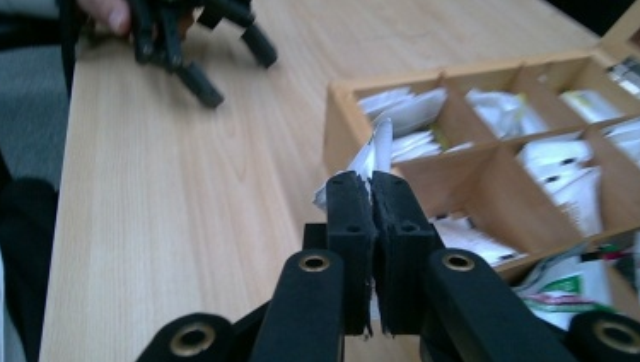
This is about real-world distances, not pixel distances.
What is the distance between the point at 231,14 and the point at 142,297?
255 millimetres

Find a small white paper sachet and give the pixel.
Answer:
[366, 159]

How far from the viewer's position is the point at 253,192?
27.6cm

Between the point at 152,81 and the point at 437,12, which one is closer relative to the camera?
the point at 152,81

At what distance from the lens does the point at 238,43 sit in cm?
40.5

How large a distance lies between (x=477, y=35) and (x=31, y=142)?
132.0cm

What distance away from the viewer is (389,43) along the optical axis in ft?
1.371

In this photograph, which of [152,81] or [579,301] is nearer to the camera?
[579,301]

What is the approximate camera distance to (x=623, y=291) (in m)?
0.156

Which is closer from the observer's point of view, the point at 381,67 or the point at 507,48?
the point at 381,67

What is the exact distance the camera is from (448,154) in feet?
0.671

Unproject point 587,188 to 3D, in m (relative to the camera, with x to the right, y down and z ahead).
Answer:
(0.163, 0.005, 0.219)

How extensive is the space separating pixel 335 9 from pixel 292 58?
125 mm

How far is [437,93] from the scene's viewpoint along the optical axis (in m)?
0.245

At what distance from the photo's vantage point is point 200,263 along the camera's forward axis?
9.40 inches

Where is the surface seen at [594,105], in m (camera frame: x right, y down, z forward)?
(0.216, -0.060, 0.280)

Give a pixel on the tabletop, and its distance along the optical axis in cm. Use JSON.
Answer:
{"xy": [169, 193], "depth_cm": 27.3}

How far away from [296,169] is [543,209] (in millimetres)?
172

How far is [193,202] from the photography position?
269mm
